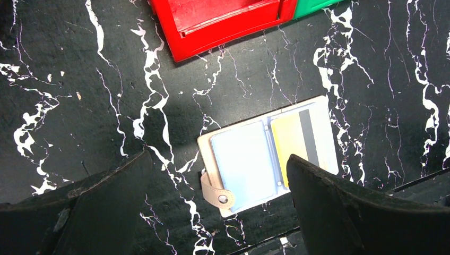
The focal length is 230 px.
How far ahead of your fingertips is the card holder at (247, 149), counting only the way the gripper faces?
approx. 67mm

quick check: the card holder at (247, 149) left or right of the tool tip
right

